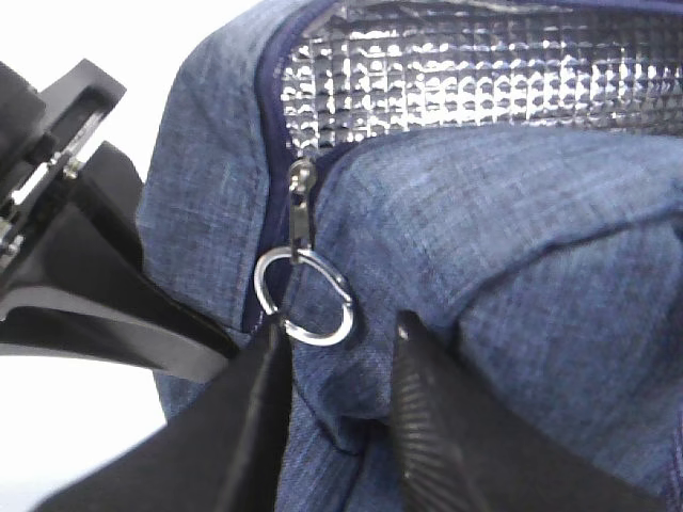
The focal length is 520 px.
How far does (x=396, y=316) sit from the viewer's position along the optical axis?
0.378 ft

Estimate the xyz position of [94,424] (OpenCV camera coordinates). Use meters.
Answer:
(-0.115, 0.086, 0.244)

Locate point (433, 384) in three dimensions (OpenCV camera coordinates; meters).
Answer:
(0.015, 0.024, 0.086)

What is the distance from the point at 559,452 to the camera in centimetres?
6.8

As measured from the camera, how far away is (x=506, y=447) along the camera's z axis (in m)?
0.07

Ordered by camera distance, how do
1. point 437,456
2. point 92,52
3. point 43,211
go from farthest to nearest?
point 92,52, point 43,211, point 437,456

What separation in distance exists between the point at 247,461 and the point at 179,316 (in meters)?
0.12

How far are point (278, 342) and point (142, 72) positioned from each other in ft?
1.24

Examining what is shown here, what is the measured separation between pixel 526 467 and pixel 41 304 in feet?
0.53

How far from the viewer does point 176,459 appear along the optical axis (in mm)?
66

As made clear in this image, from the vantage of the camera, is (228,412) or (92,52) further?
(92,52)

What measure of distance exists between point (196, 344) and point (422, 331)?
0.10 meters

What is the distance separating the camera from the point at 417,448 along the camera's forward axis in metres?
0.09

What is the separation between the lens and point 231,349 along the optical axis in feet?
0.60

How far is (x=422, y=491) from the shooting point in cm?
8.8

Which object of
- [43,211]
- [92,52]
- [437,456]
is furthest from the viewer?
[92,52]

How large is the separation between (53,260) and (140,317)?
1.28 inches

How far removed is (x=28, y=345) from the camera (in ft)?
0.61

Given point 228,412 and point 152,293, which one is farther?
point 152,293

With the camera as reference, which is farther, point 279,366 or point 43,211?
point 43,211

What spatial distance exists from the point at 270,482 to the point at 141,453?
3.3 cm

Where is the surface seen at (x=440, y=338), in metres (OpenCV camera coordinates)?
(0.019, 0.020, 0.103)

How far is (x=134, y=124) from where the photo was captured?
1.221ft
